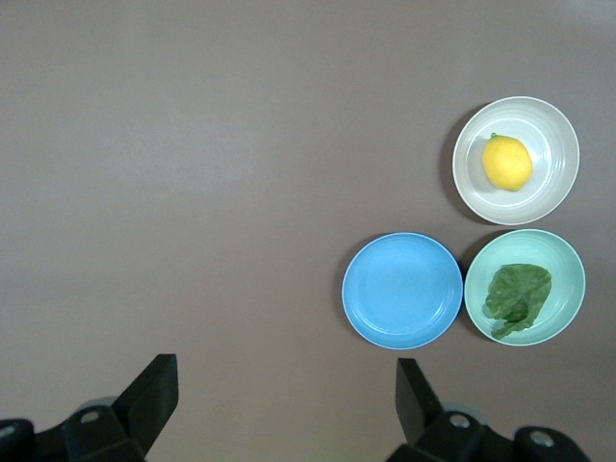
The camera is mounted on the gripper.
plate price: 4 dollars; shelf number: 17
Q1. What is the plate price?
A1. The plate price is 4 dollars.

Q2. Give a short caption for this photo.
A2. Colourful plates on a plain tabletop

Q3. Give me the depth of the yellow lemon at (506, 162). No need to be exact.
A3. 54 cm

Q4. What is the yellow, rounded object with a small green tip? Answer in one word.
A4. Lemon

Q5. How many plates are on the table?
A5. There are three plates on the table.

